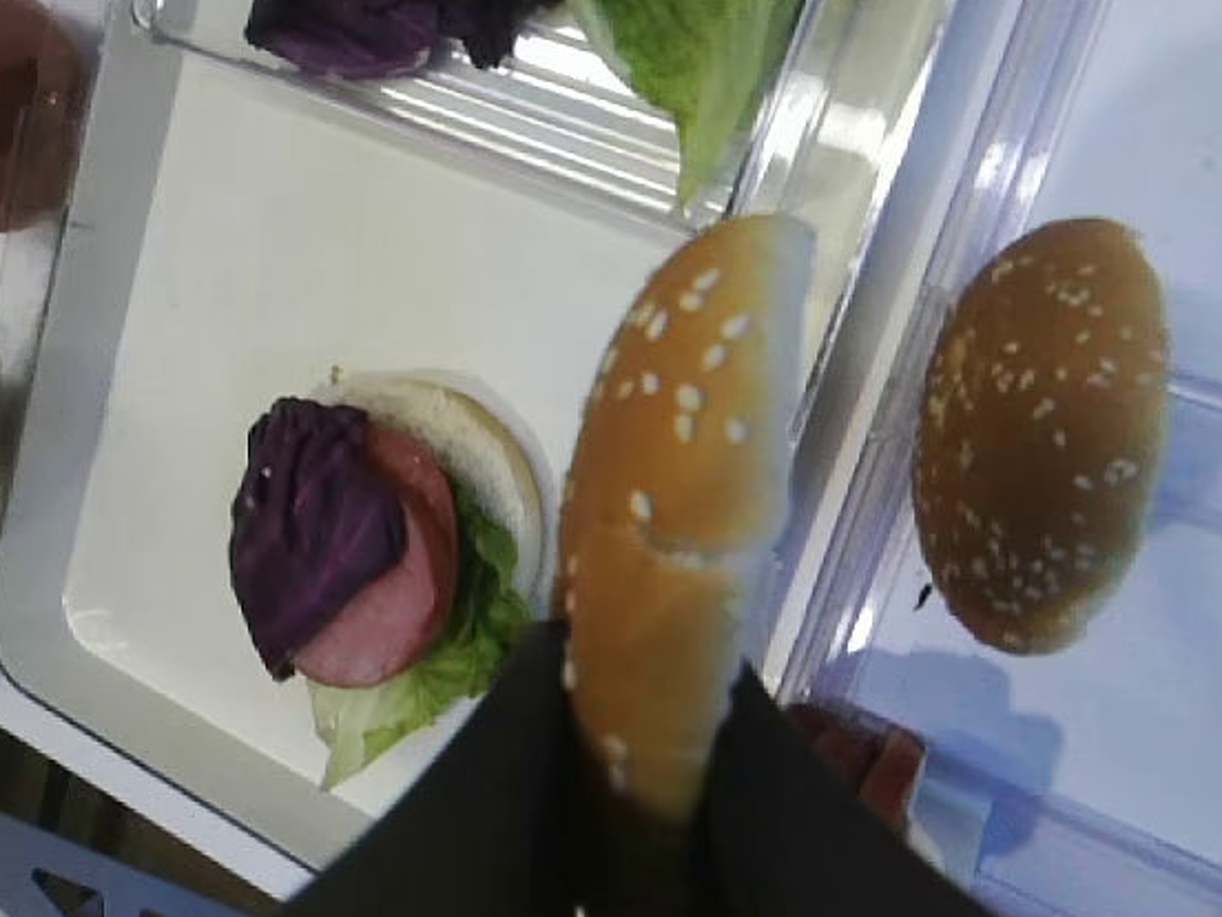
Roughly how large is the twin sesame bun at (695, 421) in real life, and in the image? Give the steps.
Physical size ≈ 5.1 cm
Opposite edges: (604, 769), (750, 217)
Size in pixels = √((750 - 604)² + (769 - 217)²) = 571 px
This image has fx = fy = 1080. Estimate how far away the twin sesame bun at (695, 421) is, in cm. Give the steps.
Depth = focal length · physical size / size in pixels = 1080 · 5.1 / 571 = 9.6 cm
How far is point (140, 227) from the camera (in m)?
0.375
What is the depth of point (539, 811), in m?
0.082
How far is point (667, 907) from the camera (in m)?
0.094
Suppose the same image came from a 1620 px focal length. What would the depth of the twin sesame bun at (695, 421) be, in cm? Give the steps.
Depth = focal length · physical size / size in pixels = 1620 · 5.1 / 571 = 14.5 cm
